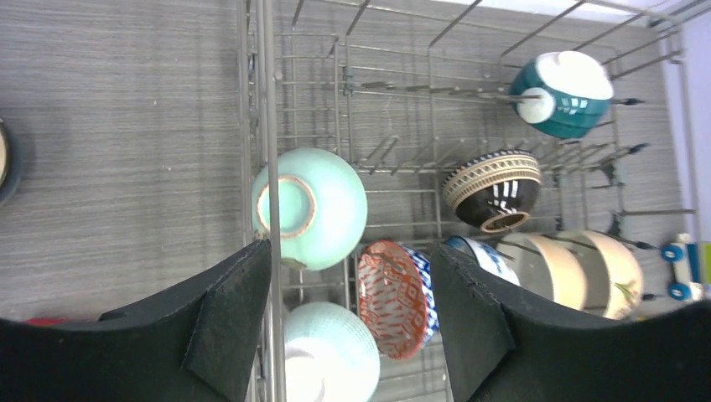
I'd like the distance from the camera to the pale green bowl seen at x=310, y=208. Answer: approximately 29.9 centimeters
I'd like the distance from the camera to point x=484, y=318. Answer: approximately 8.6 centimeters
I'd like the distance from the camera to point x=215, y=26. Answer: approximately 40.8 centimeters
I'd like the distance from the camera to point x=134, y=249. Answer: approximately 36.6 centimeters
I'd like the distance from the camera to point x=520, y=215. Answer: approximately 39.6 centimeters
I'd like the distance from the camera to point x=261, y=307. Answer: approximately 13.0 centimeters
